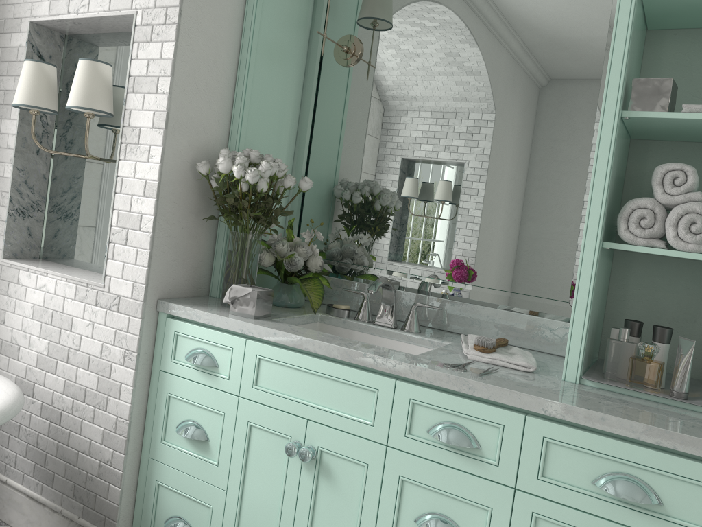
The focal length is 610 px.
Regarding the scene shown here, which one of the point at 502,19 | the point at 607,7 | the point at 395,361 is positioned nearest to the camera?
the point at 395,361

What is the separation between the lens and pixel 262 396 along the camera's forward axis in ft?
7.03

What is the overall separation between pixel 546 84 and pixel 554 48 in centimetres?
14

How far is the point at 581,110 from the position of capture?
2342 mm

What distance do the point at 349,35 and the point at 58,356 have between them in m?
1.92

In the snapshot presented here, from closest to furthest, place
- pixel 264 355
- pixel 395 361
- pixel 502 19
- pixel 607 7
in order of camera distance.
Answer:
pixel 395 361 < pixel 264 355 < pixel 607 7 < pixel 502 19

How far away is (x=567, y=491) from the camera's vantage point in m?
1.64

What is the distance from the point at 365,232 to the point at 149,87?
1.10 meters

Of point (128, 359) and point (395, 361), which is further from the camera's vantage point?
point (128, 359)

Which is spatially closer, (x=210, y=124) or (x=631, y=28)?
(x=631, y=28)

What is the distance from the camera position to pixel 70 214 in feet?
9.36

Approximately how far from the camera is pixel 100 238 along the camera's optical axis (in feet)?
9.01

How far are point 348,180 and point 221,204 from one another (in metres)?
0.67

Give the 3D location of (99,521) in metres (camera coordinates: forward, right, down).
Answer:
(2.42, -1.00, 1.13)

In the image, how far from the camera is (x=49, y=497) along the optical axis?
8.44 ft

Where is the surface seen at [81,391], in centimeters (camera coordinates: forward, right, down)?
(250, -111, 63)

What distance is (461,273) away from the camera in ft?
8.38

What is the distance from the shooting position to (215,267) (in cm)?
264

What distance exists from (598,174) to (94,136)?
2164mm

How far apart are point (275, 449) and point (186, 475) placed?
1.44 ft

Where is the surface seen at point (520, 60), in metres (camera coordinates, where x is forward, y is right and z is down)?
(2.46, 0.69, -0.72)

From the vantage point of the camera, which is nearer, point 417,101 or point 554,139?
point 554,139

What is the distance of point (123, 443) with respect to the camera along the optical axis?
237 cm
